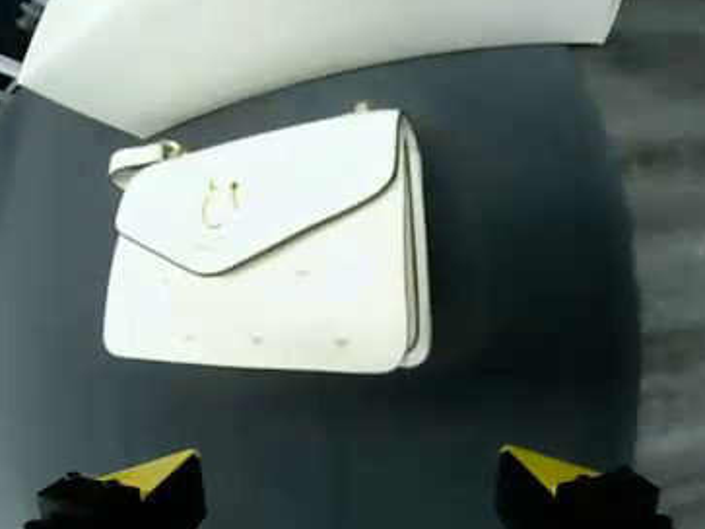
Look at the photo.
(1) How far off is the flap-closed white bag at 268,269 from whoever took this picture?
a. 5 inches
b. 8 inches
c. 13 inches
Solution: b. 8 inches
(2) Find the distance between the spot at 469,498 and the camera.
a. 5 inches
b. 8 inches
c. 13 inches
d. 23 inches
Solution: b. 8 inches
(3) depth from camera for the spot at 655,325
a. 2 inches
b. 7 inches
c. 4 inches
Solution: b. 7 inches
